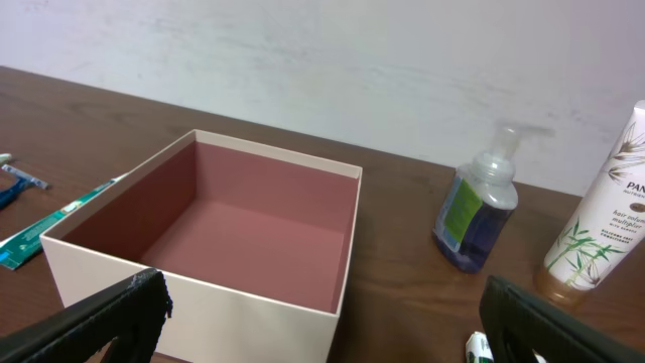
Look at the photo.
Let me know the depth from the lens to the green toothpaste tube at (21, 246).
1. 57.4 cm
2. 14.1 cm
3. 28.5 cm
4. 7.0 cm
3. 28.5 cm
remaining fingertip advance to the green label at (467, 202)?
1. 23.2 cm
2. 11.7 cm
1. 23.2 cm
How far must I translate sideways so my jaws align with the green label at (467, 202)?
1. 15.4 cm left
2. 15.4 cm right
2. 15.4 cm right
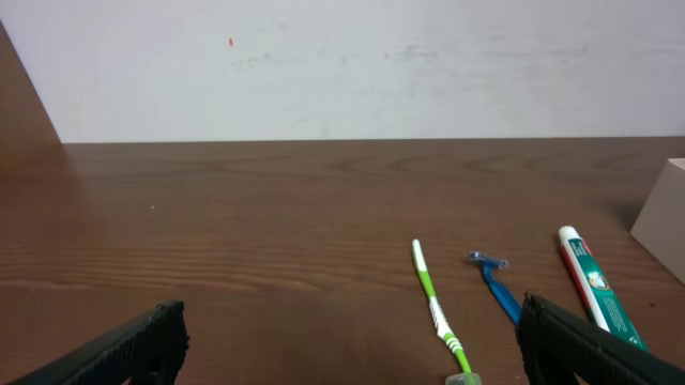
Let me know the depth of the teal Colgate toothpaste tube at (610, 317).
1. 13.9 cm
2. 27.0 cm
2. 27.0 cm
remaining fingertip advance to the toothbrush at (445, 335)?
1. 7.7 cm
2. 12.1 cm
2. 12.1 cm
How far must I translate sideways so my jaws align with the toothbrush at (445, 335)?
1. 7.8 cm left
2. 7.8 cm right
2. 7.8 cm right
